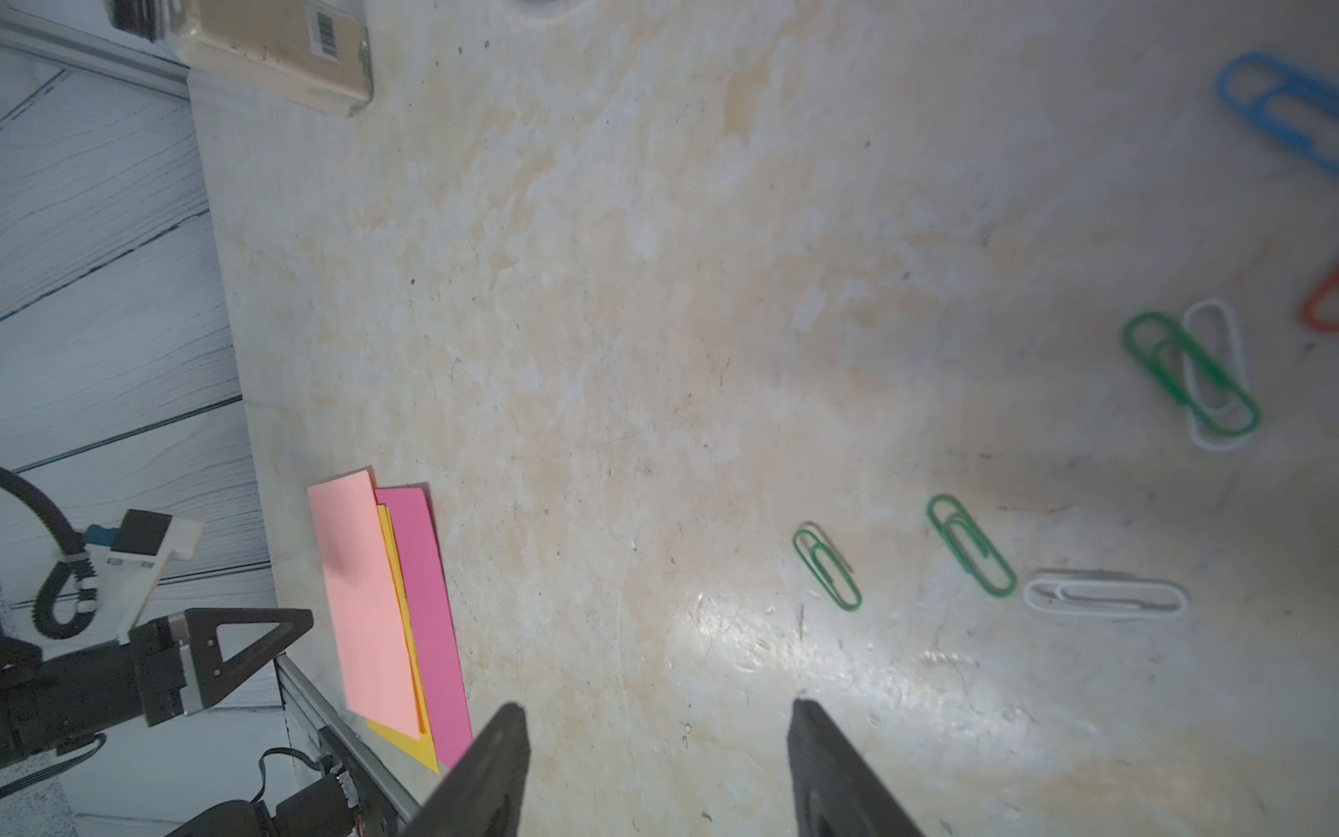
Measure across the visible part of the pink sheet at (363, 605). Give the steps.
Physical size ≈ 21.7 cm
Edge pixels: (340, 478), (386, 725)
Size in the image = sqrt((386 - 340)^2 + (725 - 478)^2) = 251 px
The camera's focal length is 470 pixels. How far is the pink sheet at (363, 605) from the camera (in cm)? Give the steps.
Depth = focal length * physical size / size in the image = 470 * 21.7 / 251 = 40.6 cm
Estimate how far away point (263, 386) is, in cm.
53.1
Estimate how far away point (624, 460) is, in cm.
19.9
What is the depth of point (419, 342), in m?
0.295
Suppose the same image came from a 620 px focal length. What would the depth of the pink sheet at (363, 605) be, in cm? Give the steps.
Depth = focal length * physical size / size in the image = 620 * 21.7 / 251 = 53.6 cm
